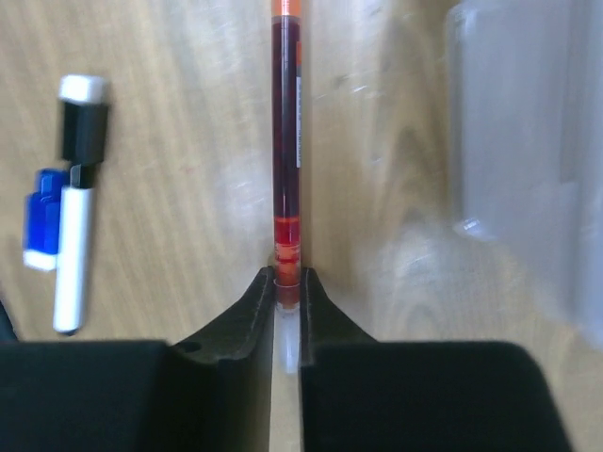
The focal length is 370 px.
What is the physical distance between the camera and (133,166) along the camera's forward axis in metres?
0.144

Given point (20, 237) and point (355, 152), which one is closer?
point (355, 152)

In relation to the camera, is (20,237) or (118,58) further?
(20,237)

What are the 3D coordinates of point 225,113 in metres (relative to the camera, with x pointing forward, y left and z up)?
(0.135, 0.029, 0.042)

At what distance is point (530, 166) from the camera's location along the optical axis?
0.433ft

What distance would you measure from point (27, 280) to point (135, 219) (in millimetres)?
63

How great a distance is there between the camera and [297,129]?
0.421 feet

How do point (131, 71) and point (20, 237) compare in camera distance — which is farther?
point (20, 237)

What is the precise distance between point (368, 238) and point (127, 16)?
11.8 cm

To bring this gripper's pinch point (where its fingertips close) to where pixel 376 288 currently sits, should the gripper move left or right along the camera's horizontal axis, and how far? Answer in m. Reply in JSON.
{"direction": "right", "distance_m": 0.036}

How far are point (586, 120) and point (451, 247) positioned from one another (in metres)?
0.062

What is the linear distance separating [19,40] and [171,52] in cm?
5.7

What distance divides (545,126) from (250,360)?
0.126 m

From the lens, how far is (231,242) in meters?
0.151

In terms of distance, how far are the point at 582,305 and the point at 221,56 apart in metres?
0.169

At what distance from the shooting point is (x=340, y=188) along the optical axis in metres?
0.140

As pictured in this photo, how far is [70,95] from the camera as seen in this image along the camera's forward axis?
0.412ft

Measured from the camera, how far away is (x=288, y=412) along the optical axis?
0.579 ft

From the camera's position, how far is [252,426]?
74mm

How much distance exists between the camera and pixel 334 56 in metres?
0.126

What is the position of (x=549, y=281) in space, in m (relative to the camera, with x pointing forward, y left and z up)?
(0.145, -0.097, -0.021)

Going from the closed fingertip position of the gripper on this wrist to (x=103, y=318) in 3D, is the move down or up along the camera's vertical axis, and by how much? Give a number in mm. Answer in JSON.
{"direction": "down", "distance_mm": 22}

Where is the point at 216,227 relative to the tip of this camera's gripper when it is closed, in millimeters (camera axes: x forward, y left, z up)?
(0, 29, 20)

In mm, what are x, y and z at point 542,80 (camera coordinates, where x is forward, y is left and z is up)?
(123, -80, 50)

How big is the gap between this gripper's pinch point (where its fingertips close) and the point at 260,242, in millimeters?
18
